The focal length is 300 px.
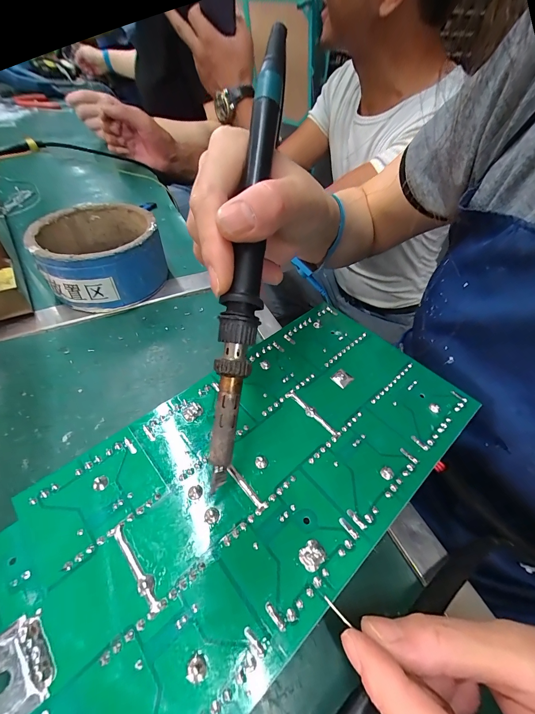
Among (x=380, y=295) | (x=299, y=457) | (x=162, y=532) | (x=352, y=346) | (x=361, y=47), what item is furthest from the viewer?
(x=380, y=295)

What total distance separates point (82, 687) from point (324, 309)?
0.817 ft

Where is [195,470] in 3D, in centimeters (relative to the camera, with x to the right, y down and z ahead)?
(-4.0, 6.3, 16.7)

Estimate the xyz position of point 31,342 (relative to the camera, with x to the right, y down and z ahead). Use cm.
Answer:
(-22.8, -1.4, 29.0)

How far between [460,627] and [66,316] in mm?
373

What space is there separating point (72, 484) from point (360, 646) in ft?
0.504

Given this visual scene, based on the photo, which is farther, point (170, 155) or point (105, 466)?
point (170, 155)

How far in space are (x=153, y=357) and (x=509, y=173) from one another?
307 mm

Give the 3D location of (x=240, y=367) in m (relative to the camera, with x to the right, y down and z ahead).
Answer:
(-0.013, 0.005, 0.144)

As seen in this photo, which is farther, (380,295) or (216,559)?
(380,295)

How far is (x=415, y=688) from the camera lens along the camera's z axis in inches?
4.01

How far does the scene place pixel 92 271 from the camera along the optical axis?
276 mm

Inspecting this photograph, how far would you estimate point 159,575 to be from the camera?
0.447 ft

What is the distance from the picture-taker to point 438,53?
0.478 metres

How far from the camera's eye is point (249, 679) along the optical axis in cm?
11.6

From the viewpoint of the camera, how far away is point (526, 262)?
0.573 feet

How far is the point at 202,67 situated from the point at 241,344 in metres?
0.699

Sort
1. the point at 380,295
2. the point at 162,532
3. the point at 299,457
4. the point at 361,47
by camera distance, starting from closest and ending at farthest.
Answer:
the point at 162,532
the point at 299,457
the point at 361,47
the point at 380,295

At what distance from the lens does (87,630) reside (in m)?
0.124

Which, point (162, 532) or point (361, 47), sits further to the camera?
point (361, 47)

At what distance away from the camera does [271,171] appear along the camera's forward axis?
0.503 ft

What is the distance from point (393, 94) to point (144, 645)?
756mm

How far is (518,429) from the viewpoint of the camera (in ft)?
0.640
